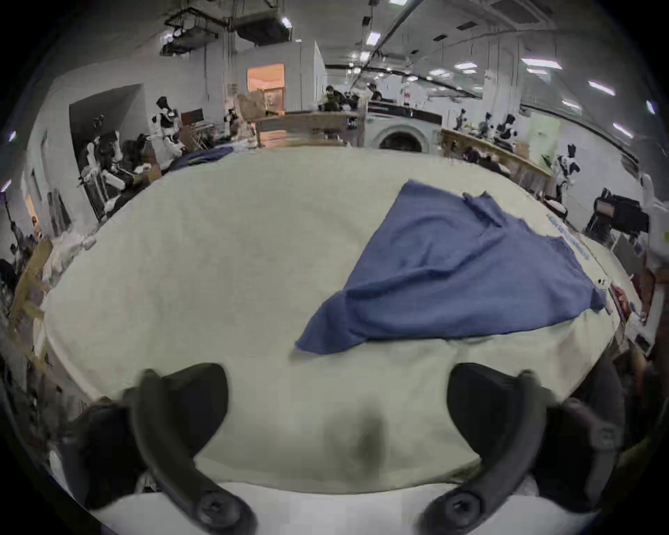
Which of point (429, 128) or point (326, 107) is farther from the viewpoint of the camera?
point (326, 107)

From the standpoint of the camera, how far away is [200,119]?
10.812ft

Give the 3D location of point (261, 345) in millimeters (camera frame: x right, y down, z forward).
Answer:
(-70, 74, 173)

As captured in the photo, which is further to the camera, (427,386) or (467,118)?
(467,118)

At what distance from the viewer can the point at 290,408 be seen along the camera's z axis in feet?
0.440

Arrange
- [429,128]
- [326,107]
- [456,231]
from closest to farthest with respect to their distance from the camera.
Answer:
[456,231]
[429,128]
[326,107]

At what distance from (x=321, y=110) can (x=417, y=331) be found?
9.456 ft

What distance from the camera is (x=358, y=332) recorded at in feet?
0.576

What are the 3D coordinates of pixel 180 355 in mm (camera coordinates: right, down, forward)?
(-160, 90, 152)

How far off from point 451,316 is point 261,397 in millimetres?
197

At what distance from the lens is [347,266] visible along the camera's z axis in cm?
25.3

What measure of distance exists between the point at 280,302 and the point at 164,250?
252mm

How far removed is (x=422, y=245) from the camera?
26.8 cm

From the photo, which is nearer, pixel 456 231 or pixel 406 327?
pixel 406 327

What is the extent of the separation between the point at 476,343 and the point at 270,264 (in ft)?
0.875

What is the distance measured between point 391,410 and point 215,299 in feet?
0.710

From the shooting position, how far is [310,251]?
0.883 feet

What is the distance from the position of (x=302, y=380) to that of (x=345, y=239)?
203 millimetres

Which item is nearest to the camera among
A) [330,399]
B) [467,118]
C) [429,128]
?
[330,399]

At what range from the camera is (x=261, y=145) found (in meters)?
1.474

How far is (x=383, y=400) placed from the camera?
142mm

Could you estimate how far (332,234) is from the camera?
0.982ft

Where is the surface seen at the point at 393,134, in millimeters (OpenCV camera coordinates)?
(424, -964, 1186)
